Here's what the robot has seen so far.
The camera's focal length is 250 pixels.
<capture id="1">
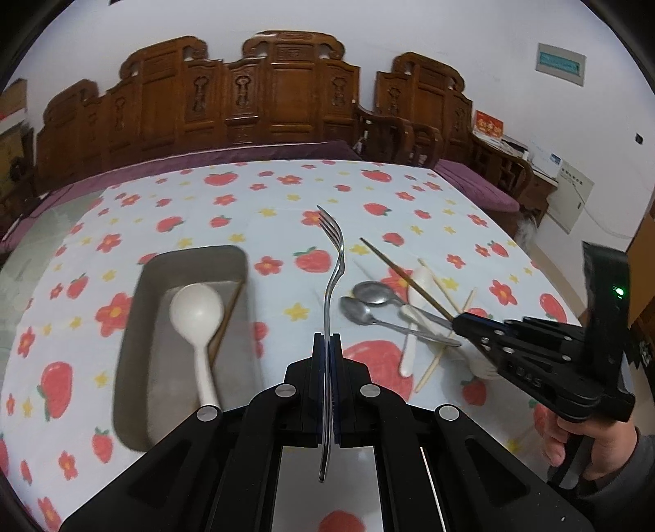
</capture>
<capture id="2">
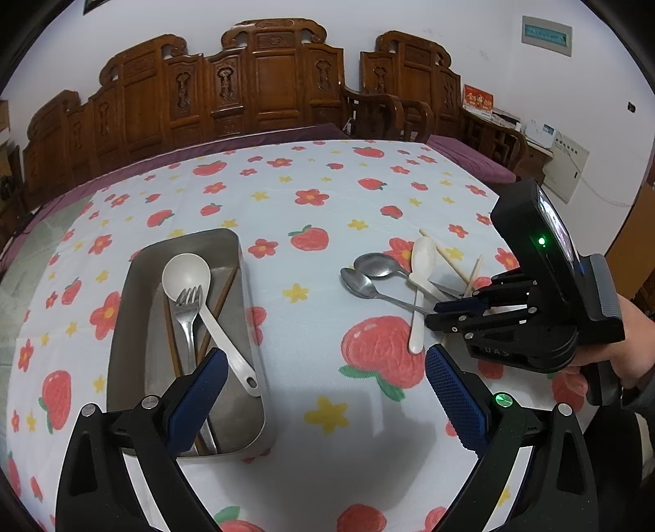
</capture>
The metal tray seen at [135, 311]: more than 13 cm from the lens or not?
yes
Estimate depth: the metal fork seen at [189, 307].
That's 21.1 cm.
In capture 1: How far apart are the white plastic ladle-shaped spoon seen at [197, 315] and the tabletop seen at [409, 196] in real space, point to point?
Around 49.5 cm, point to point.
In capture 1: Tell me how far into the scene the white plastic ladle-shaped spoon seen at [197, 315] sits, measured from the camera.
It's about 22.4 cm away.
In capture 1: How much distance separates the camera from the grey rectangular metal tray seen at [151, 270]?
Estimated at 23.0 cm.
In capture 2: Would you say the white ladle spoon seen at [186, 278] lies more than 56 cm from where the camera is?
no
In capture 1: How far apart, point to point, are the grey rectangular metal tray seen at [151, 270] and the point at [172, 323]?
About 6.8 cm.
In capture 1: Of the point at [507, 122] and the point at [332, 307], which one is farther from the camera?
The point at [507, 122], by depth.
